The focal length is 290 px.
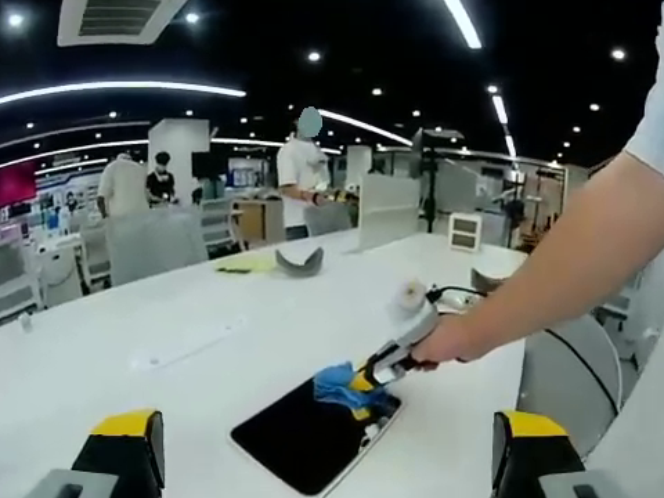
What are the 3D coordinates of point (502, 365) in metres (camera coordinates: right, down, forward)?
(0.360, 0.230, 0.501)

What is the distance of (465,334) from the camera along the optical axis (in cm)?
32.0

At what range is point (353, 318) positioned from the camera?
2.347ft

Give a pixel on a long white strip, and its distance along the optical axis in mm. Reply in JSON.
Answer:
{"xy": [187, 342], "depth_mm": 565}

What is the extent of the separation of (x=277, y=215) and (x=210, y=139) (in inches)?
112.65

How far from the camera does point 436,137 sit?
5.632m

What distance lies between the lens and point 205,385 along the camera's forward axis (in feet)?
1.428

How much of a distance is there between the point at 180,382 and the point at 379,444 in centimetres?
35.5

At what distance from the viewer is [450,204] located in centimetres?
560.6

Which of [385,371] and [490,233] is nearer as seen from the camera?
[385,371]

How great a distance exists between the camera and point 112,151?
5127 millimetres

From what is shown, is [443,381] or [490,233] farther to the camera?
[490,233]

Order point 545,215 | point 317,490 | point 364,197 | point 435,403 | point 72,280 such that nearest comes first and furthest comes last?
point 317,490
point 435,403
point 364,197
point 72,280
point 545,215

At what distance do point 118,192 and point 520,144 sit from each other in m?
7.114

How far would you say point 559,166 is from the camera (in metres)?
4.809

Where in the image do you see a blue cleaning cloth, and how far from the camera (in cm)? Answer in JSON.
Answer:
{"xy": [339, 382], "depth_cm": 42.8}

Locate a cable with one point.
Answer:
[457, 288]

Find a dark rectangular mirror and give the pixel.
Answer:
[302,435]

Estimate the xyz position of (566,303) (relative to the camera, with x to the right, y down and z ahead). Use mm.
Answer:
(217, 41, 203)

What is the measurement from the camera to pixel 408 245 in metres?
1.609

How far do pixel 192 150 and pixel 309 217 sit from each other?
5037 millimetres
